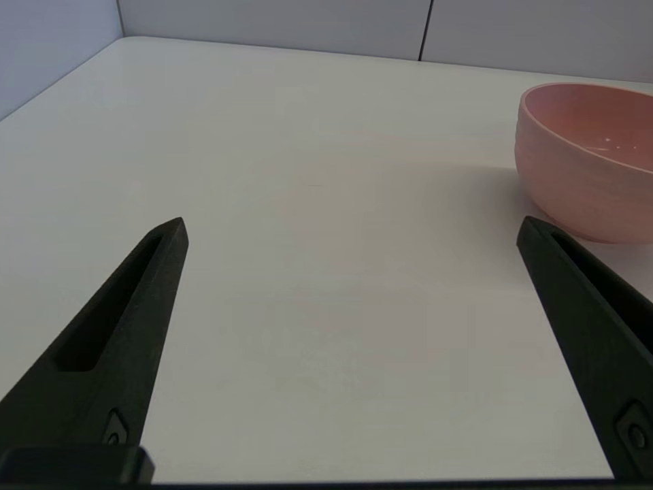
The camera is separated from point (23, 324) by 22.0 centimeters.
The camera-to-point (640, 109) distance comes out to 33.7 centimeters.
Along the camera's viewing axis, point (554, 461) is 18.6 centimeters out.
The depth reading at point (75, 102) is 42.2 centimeters.
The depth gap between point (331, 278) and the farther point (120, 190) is 5.1 centimeters.
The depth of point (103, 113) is 40.9 centimeters.
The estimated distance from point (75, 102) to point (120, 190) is 17.4 centimeters.
